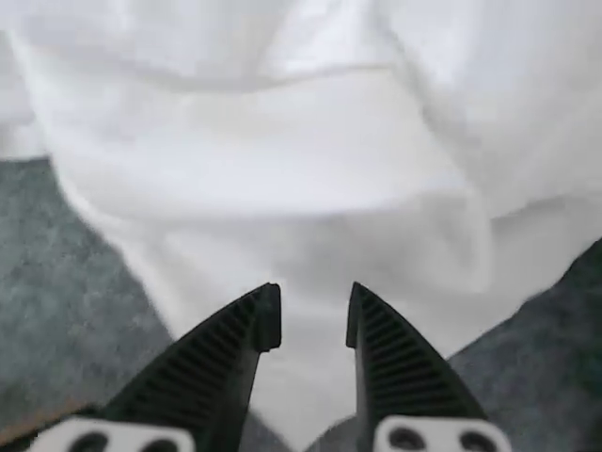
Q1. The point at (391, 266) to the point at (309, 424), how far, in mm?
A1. The segment joining the point at (391, 266) and the point at (309, 424) has a length of 80 millimetres.

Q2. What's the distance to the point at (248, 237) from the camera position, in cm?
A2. The point at (248, 237) appears at a camera distance of 14.5 centimetres.

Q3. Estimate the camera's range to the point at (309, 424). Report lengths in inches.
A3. The z-distance from the camera to the point at (309, 424) is 7.0 inches.

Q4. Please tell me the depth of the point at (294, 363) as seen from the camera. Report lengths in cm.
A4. The depth of the point at (294, 363) is 16.6 centimetres.

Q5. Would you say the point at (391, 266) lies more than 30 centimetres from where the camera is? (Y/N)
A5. N

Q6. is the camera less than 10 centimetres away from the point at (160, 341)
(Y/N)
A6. N

